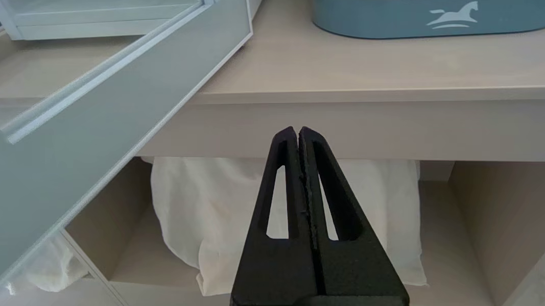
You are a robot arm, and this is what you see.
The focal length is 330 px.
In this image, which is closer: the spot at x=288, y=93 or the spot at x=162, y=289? the spot at x=288, y=93
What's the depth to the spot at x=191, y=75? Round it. 33 cm
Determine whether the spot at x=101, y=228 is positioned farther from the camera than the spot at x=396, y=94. yes
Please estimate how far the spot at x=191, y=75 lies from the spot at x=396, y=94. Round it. 21 cm
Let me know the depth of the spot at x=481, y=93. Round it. 33 cm
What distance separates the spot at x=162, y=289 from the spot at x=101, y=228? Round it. 19 cm
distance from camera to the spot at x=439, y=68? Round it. 36 cm
